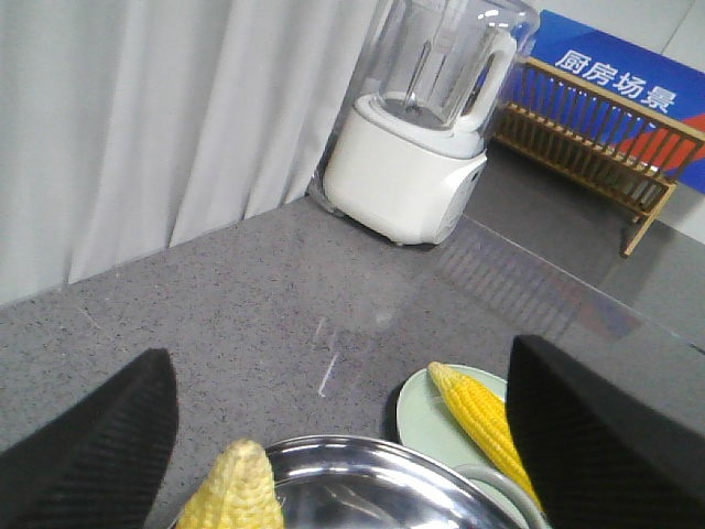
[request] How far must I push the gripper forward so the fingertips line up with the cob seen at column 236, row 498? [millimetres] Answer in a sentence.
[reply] The axial distance from the jaws to the cob seen at column 236, row 498 is 44 mm.
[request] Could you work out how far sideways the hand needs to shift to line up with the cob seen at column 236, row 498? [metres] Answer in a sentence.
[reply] The left/right displacement of the cob seen at column 236, row 498 relative to the tool tip is 0.035 m left.
